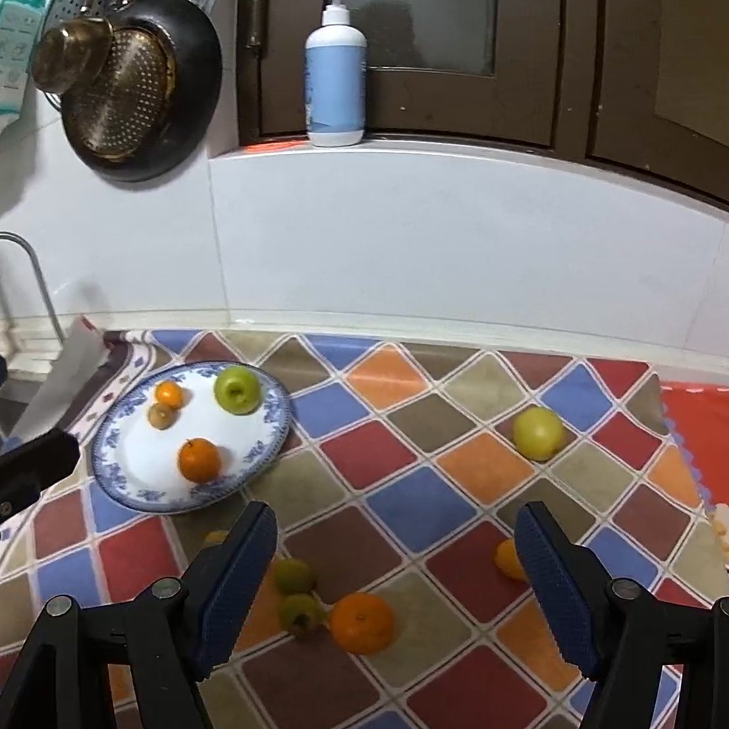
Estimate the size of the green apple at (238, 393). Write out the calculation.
True span ≈ 4.9 cm
Endpoints: (238, 365), (238, 415)
Apparent span = 415 - 365 = 50 px
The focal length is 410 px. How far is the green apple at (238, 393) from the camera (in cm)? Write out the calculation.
Depth = focal length * true span / apparent span = 410 * 4.9 / 50 = 40.2 cm
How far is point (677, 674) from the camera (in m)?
0.194
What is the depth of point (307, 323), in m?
0.462
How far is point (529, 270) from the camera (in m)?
0.407
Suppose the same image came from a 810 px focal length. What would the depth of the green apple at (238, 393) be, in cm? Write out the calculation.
Depth = focal length * true span / apparent span = 810 * 4.9 / 50 = 79.4 cm
